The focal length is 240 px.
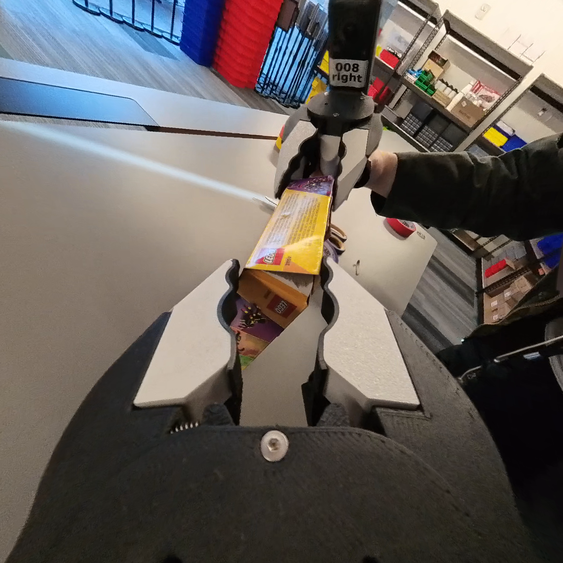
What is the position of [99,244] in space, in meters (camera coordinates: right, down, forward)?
(-0.209, -0.042, 0.270)

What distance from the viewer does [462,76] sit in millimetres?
3359

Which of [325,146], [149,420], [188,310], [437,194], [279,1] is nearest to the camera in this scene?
[149,420]

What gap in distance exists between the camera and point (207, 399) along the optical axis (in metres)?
0.067

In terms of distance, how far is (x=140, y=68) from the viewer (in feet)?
7.757

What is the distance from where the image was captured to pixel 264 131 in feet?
2.394

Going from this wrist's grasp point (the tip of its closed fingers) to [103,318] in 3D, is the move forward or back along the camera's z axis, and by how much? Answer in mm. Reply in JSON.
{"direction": "forward", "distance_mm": 76}

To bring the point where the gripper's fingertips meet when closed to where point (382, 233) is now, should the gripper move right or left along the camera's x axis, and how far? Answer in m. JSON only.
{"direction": "right", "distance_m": 0.291}

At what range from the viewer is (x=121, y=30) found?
2.736 meters

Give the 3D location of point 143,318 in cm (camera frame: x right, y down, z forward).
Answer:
(-14.3, 3.8, 24.5)

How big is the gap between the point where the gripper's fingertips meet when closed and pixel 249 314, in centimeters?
4.1

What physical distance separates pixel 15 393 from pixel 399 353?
0.260 metres

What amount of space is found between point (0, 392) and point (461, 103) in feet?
14.879

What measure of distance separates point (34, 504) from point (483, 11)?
537.1 cm

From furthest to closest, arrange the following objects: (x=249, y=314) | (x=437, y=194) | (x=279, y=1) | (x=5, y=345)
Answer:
(x=279, y=1), (x=437, y=194), (x=5, y=345), (x=249, y=314)

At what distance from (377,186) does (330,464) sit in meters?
0.392

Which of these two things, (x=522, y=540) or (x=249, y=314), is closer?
(x=522, y=540)

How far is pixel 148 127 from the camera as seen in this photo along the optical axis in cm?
46.5

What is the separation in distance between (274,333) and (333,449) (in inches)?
4.45

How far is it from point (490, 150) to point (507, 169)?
13.341ft

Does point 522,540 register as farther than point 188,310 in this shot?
No

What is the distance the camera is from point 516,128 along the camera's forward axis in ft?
10.736

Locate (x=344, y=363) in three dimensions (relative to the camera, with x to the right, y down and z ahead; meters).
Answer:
(0.019, 0.025, 0.072)

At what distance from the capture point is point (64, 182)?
11.76 inches

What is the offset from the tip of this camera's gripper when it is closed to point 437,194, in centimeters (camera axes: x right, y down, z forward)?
(23.4, -11.6, 20.1)

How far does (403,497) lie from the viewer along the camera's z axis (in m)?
0.043

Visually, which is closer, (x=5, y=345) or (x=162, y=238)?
(x=5, y=345)
